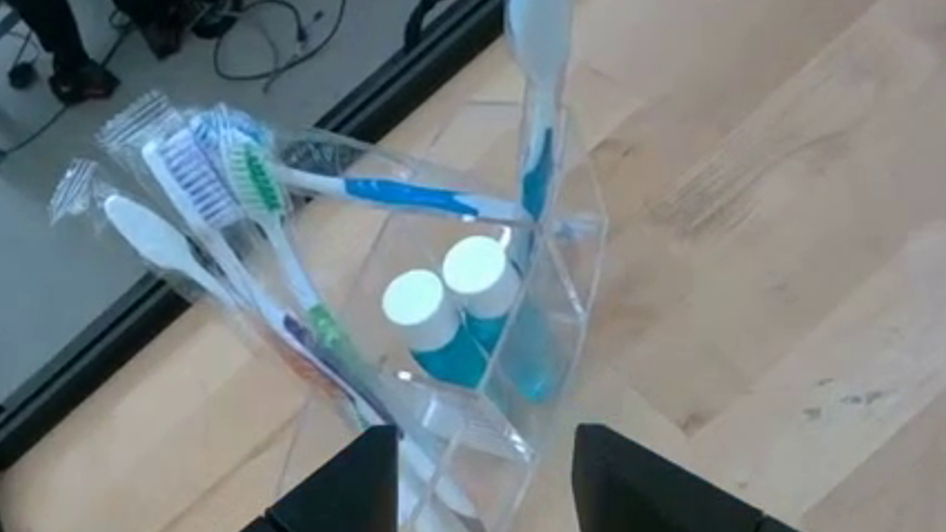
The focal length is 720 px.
will need to grip the white cap near 481,274, how wide is it
approx. 0.028 m
Determine whether the teal white-capped tube near 417,306 is narrower than 0.048 m.
yes
How much does the teal white-capped tube near 417,306 measure along its longest side?
approx. 0.046 m
Give the 3D distance separating the teal white-capped tube near 417,306 and the white cap near 481,274.
approx. 0.024 m
